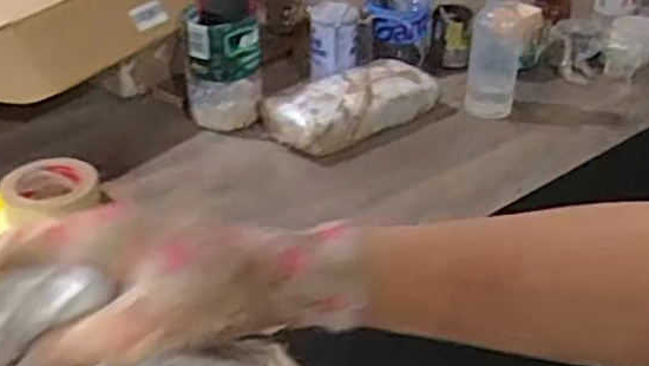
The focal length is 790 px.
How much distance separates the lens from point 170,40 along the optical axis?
1152mm

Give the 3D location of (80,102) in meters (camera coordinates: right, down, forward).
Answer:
(-0.371, -0.123, 1.192)

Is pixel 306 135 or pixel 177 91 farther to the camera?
pixel 177 91

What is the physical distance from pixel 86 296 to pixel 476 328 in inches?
6.93

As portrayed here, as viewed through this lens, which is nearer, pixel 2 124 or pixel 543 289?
pixel 543 289

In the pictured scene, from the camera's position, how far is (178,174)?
1012 mm

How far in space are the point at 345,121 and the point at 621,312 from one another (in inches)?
28.77

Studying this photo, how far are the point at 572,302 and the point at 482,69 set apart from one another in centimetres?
88.8

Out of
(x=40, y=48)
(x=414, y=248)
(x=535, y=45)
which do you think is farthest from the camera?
(x=535, y=45)

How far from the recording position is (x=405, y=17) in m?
1.308

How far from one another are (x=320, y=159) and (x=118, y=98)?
345mm

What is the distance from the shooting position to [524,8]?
1.327m

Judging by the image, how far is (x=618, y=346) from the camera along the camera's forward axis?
1.204 feet

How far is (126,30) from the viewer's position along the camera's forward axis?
1.064m

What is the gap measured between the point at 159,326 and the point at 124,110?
0.952 metres

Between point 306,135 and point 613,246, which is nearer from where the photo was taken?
point 613,246

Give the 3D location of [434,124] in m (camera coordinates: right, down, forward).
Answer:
(0.158, -0.084, 1.143)

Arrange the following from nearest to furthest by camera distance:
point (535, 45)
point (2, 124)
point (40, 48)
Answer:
point (40, 48), point (2, 124), point (535, 45)

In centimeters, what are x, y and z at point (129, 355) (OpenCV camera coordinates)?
(-7.5, 6.6, 30.0)

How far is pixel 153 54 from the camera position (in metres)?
1.180

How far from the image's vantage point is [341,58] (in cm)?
120.6

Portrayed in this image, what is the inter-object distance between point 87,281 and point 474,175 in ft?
2.738

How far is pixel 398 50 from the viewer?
1.311 m
